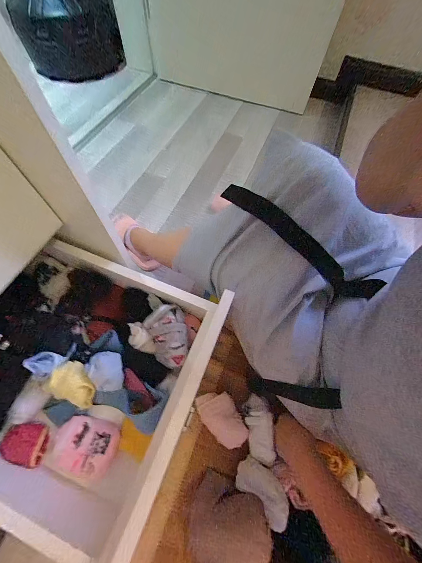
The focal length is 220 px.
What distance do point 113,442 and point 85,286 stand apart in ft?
0.981

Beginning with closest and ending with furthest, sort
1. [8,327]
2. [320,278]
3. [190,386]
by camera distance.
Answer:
[190,386] < [320,278] < [8,327]

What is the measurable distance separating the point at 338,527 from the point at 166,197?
1076mm

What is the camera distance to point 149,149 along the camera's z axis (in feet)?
3.503

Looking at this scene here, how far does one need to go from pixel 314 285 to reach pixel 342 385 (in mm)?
146

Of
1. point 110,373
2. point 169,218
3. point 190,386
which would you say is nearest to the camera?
point 190,386

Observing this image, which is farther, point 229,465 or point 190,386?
point 229,465

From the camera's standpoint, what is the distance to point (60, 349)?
17.55 inches

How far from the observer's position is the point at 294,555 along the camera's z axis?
1.098 feet

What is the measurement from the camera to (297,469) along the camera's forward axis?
0.375m

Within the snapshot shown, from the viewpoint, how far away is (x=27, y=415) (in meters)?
0.401

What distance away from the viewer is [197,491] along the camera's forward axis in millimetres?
394

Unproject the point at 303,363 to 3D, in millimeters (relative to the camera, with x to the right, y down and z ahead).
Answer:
(142, 126, 343)

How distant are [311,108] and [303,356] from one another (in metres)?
1.018

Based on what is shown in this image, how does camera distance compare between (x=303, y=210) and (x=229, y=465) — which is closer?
(x=303, y=210)

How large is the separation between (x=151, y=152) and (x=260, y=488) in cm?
125.4

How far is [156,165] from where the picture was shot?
1.164 metres

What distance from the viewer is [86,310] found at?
0.475m

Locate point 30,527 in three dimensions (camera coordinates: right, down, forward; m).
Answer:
(-0.223, 0.304, 0.276)

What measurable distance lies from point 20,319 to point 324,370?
22.18 inches

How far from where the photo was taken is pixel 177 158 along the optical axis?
3.922 ft

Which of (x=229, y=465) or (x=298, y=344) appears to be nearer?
(x=298, y=344)

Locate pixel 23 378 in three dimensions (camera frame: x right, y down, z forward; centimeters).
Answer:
(-35.1, 18.1, 41.9)
